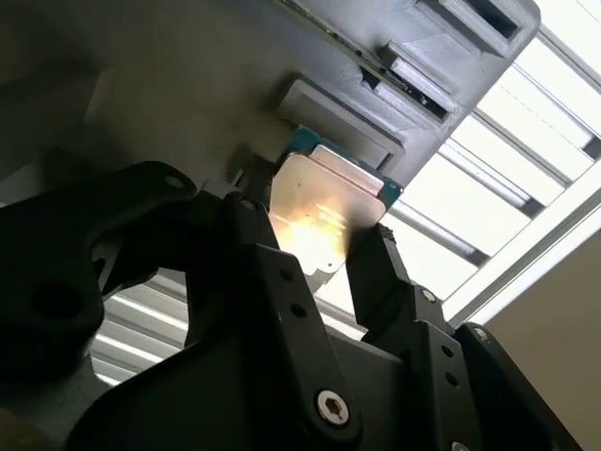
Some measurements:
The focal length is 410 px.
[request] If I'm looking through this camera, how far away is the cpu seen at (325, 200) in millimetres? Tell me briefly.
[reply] 144 millimetres, roughly.
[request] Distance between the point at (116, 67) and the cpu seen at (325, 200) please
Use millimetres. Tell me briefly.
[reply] Straight line: 107 millimetres.
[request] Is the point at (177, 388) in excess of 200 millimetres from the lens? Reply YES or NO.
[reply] NO
